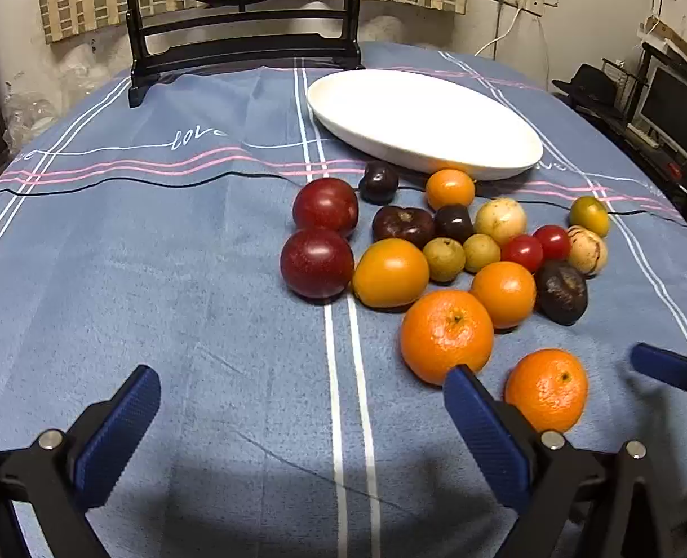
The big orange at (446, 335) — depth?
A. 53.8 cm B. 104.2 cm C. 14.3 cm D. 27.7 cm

C. 14.3 cm

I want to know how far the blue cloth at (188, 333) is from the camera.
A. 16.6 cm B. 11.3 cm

A. 16.6 cm

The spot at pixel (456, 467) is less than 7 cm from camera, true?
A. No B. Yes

A. No

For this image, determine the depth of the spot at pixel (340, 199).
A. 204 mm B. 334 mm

A. 204 mm

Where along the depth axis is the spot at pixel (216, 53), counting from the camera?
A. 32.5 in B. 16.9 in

B. 16.9 in

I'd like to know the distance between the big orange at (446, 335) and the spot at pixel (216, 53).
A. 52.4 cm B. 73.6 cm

A. 52.4 cm

